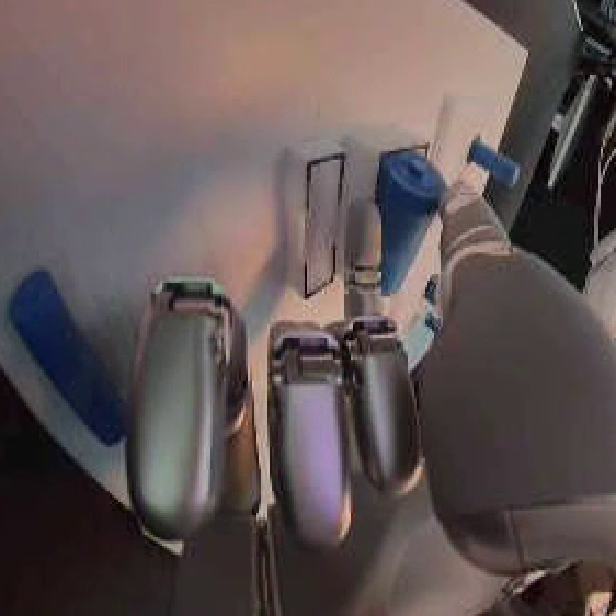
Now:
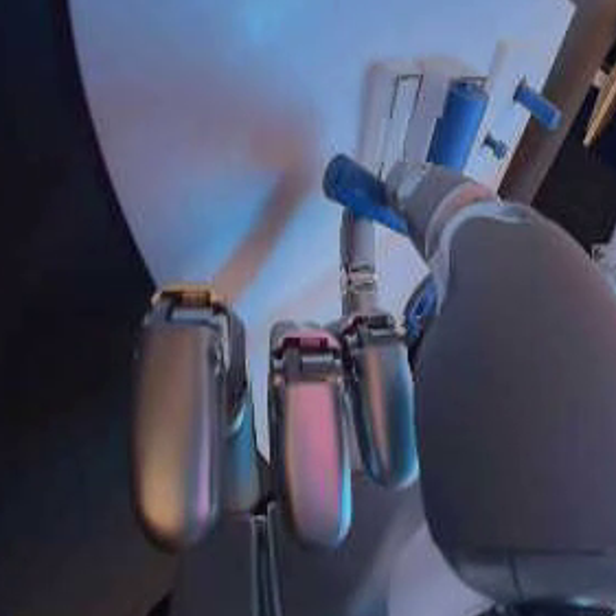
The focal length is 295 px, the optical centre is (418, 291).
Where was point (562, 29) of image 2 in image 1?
[516, 77]
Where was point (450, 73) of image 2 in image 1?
[382, 146]
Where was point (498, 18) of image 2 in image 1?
[441, 73]
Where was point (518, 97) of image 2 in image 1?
[472, 157]
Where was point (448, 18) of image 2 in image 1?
[377, 79]
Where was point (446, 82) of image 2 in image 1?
[376, 157]
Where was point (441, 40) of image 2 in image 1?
[372, 107]
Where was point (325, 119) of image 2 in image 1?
[227, 223]
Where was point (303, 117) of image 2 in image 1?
[197, 225]
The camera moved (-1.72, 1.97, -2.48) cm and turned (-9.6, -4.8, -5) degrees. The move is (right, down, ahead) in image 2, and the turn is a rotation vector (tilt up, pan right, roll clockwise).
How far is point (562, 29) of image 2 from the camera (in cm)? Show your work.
Same point in image 1: (516, 77)
Lens distortion: too large to triangulate
Estimated depth ≈ 25.1 cm
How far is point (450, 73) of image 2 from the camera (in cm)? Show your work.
Same point in image 1: (382, 146)
Lens distortion: too large to triangulate
Estimated depth ≈ 13.8 cm
